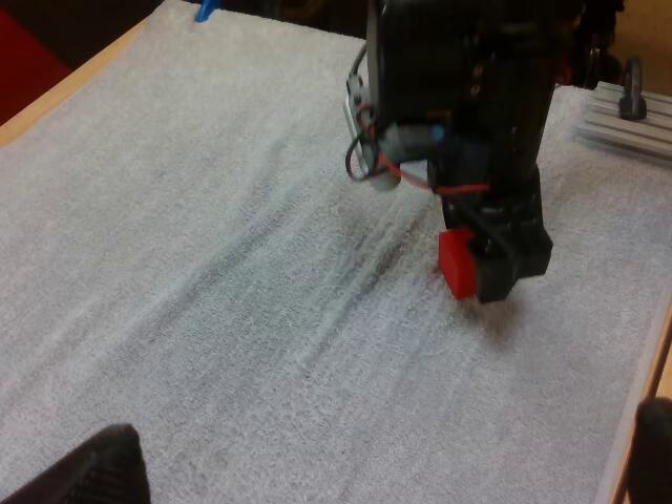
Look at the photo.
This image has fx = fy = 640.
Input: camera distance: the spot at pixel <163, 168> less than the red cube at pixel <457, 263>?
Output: nope
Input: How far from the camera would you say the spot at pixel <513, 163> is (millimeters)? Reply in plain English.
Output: From the lens, the spot at pixel <513, 163> is about 358 millimeters away.
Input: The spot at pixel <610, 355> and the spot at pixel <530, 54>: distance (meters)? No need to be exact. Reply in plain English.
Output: distance from the spot at pixel <610, 355> to the spot at pixel <530, 54> is roughly 0.22 meters
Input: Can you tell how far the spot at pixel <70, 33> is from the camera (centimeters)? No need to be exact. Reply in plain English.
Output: Measured from the camera, the spot at pixel <70, 33> is 105 centimeters away.
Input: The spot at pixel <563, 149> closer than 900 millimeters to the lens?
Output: yep
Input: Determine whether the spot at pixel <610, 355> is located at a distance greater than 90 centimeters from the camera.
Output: nope
